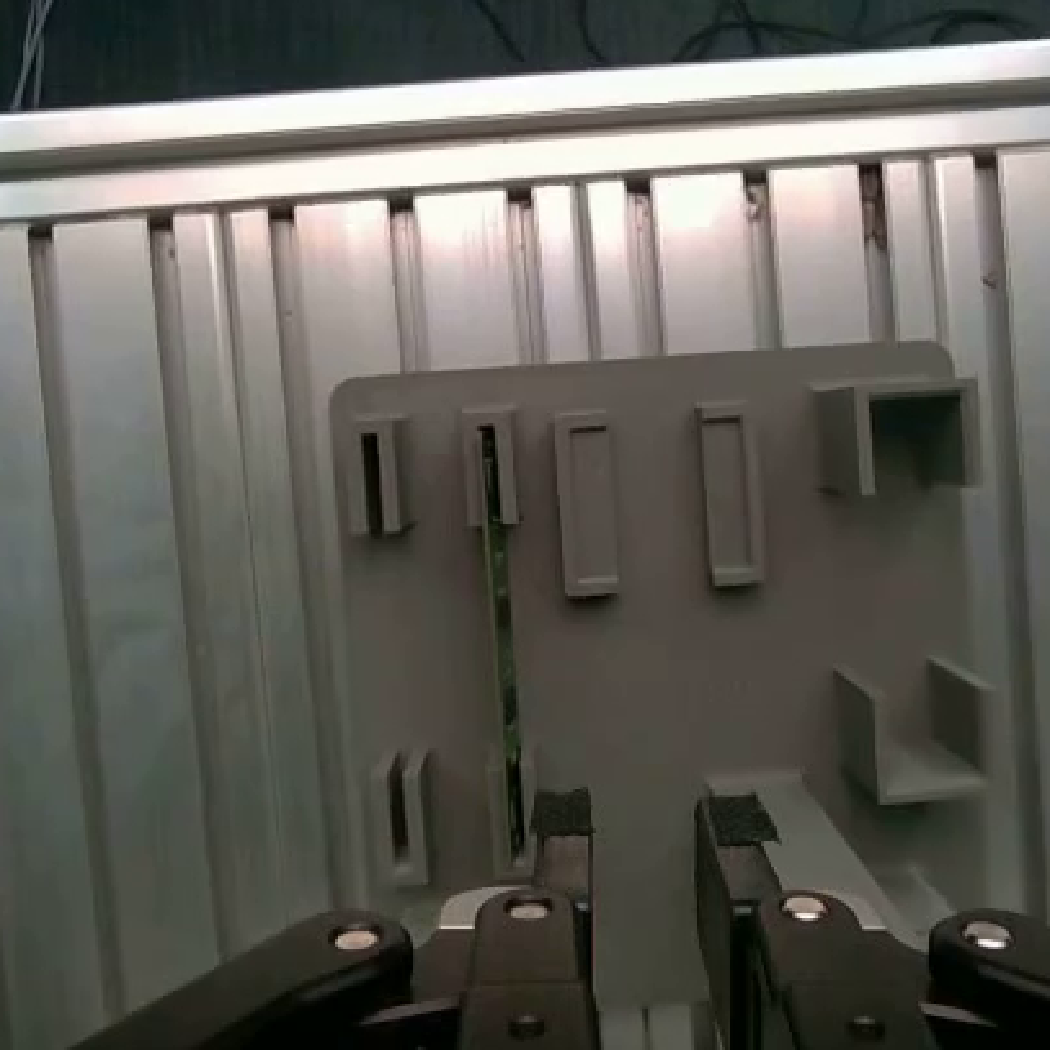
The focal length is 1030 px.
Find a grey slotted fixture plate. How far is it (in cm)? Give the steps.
Pixel: (749, 576)
Endpoints: (650, 363), (689, 999)
Span in pixels = √((689 − 650)² + (999 − 363)²) = 637 px
Actual span ≈ 21.5 cm
Depth = focal length × actual span / span in pixels = 1030 × 21.5 / 637 = 34.8 cm
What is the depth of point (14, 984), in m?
0.339
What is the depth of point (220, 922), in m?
0.341
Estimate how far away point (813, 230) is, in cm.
34.5
